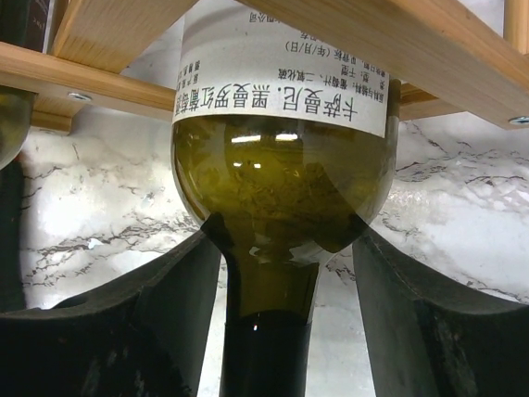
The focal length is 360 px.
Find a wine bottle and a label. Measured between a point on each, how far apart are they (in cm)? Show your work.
Wine bottle: at (284, 140), depth ≈ 8.9 cm
Label: at (247, 64), depth ≈ 8.9 cm
Gap in the image plane ≈ 2.1 cm
Depth gap = 8.9 − 8.9 = 0.0 cm
Total distance = √(gap in the image plane² + depth gap²) = √(2.1² + 0.0²) = 2.1 cm
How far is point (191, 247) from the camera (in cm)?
11.5
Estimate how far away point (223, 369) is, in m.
0.115
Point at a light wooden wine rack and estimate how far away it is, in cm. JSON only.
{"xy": [380, 10], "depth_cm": 6.0}
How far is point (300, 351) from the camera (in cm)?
11.5
